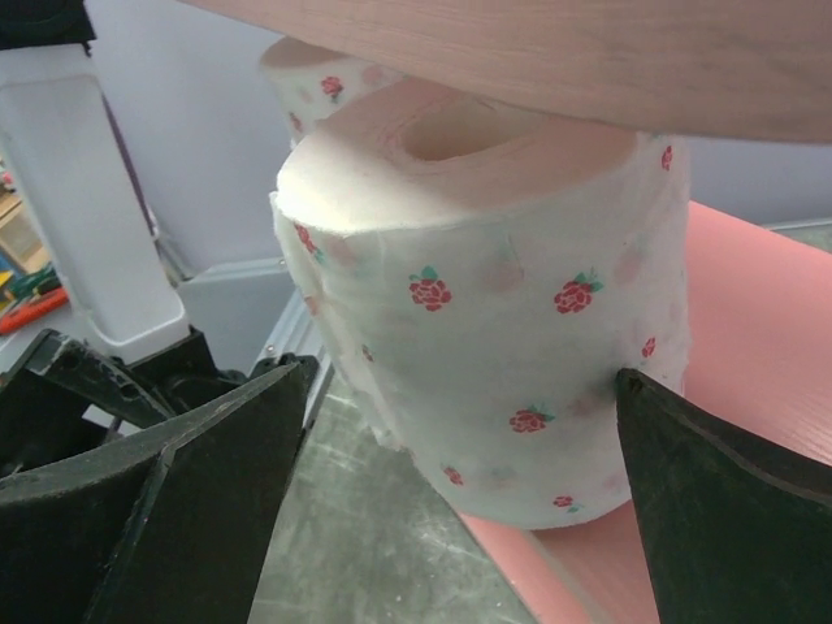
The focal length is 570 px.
- gripper lateral delta to the white roll near 481,217: right: 0.6 cm
- depth at the white roll near 481,217: 10.3 cm
